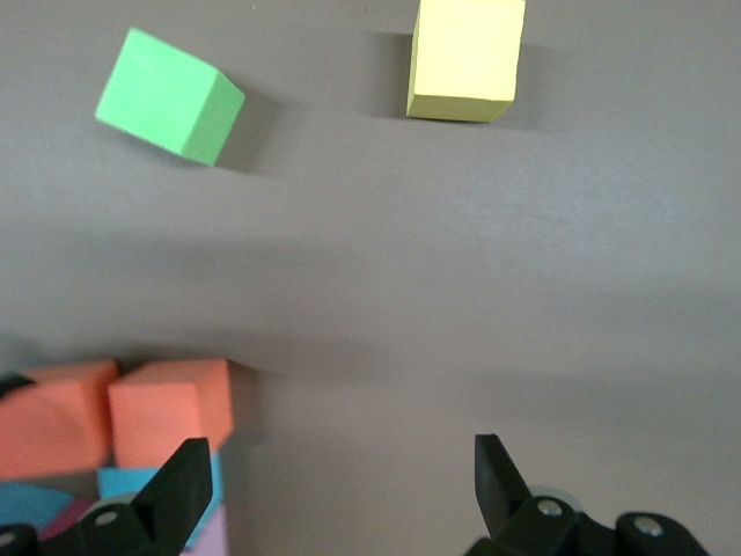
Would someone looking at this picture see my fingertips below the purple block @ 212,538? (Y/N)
N
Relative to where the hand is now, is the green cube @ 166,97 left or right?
left
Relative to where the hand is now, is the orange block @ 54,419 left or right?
left
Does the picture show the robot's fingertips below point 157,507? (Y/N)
N
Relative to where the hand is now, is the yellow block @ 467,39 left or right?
right
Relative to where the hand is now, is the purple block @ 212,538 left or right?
left
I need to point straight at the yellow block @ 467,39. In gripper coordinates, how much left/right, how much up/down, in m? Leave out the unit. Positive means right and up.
(0.070, 0.193)
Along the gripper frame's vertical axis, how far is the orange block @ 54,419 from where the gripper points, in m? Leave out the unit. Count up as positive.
-0.050
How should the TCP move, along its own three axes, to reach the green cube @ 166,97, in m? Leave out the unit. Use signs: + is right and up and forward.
(-0.118, 0.159, 0.135)
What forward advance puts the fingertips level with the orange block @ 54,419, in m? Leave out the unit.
0.132
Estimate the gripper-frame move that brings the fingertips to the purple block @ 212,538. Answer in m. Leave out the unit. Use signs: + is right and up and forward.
(-0.115, -0.165, 0.171)
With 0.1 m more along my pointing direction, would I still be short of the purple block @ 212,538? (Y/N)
Y
